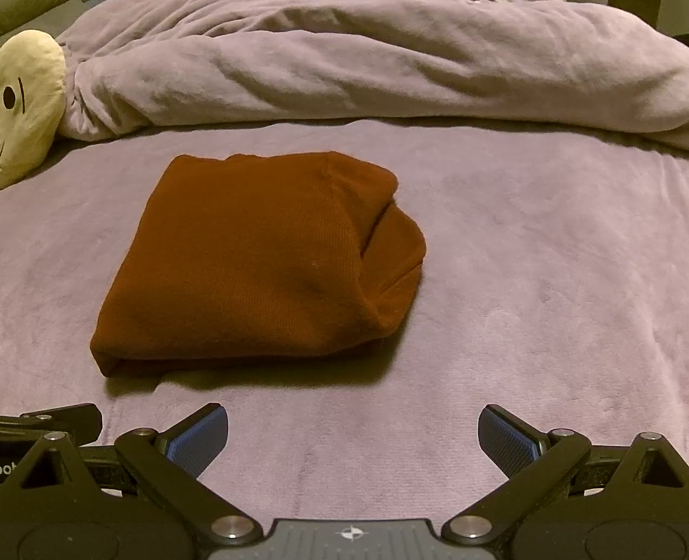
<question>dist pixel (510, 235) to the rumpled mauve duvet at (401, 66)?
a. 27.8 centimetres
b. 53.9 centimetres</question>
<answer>a. 27.8 centimetres</answer>
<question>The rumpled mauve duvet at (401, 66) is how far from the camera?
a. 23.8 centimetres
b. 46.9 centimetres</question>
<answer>b. 46.9 centimetres</answer>
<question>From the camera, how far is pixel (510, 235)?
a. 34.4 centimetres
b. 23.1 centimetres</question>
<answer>a. 34.4 centimetres</answer>
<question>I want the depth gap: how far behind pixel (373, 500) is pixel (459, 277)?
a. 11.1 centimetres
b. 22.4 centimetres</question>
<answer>a. 11.1 centimetres</answer>
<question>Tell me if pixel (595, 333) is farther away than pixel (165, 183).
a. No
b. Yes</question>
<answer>a. No</answer>
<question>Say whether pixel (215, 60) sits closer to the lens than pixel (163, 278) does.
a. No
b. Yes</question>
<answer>a. No</answer>
